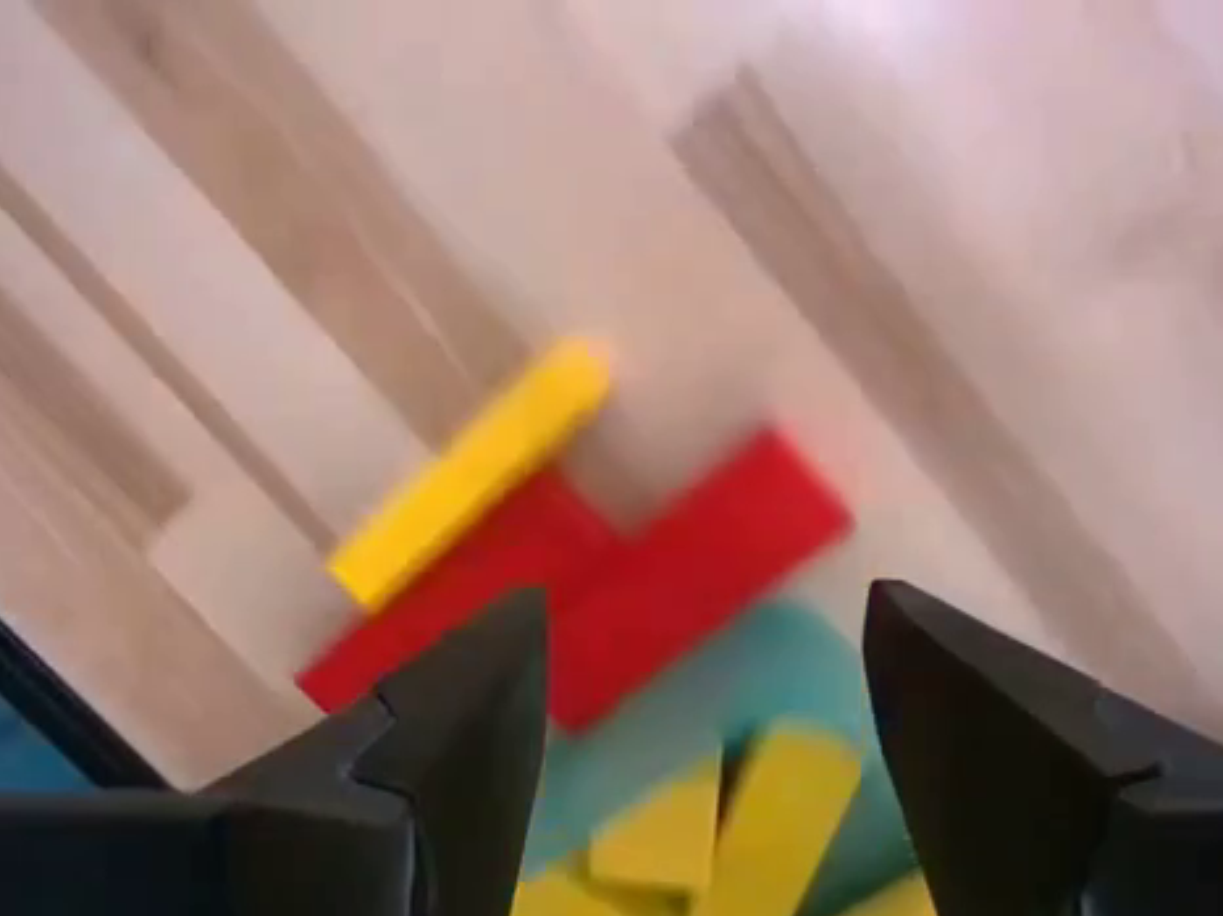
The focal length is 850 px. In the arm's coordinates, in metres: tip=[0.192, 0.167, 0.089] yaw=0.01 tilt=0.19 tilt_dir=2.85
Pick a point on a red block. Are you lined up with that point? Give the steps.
Red block: at (610, 604)
Going straight down, the gripper lands at: (740, 446)
Gap right in the image ≈ -0.029 m
Gap up in the image ≈ -0.039 m
Image right, in the arm's axes = (cos(yaw), sin(yaw)) = (cos(0.01), sin(0.01)) = (1.000, 0.010)
Image up, in the arm's axes = (-sin(yaw), cos(yaw)) = (-0.010, 1.000)
Move = gap right × image right + gap up × image up = -0.029 × (1.000, 0.010) + (-0.039) × (-0.010, 1.000) = (-0.029, -0.039) m
New position = tip + move = (0.192, 0.167) + (-0.029, -0.039) = (0.163, 0.128) m
Distance to move = √((-0.029)² + (-0.039)²) = 0.049 m
Lined up (within 0.02 m)? 0.049 ≥ 0.02, so no
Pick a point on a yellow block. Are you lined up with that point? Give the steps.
Yellow block: at (471, 473)
Going straight down, the gripper lands at: (740, 446)
Gap right in the image ≈ -0.057 m
Gap up in the image ≈ -0.003 m
Image right, in the arm's axes = (cos(yaw), sin(yaw)) = (cos(0.01), sin(0.01)) = (1.000, 0.010)
Image up, in the arm's axes = (-sin(yaw), cos(yaw)) = (-0.010, 1.000)
Move = gap right × image right + gap up × image up = -0.057 × (1.000, 0.010) + (-0.003) × (-0.010, 1.000) = (-0.057, -0.004) m
New position = tip + move = (0.192, 0.167) + (-0.057, -0.004) = (0.135, 0.163) m
Distance to move = √((-0.057)² + (-0.004)²) = 0.057 m
Lined up (within 0.02 m)? 0.057 ≥ 0.02, so no
